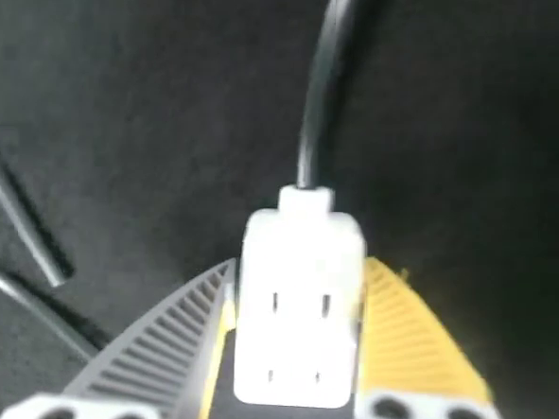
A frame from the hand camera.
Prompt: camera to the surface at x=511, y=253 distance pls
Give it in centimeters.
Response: 11.9 cm

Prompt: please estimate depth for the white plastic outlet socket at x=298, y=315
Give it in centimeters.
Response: 11.0 cm

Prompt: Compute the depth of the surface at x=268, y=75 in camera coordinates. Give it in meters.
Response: 0.109 m

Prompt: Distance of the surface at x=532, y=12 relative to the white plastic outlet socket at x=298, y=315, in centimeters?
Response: 8.9 cm

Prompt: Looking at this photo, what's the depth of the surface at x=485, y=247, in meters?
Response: 0.119 m

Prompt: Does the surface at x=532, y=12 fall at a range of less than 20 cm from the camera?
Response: yes

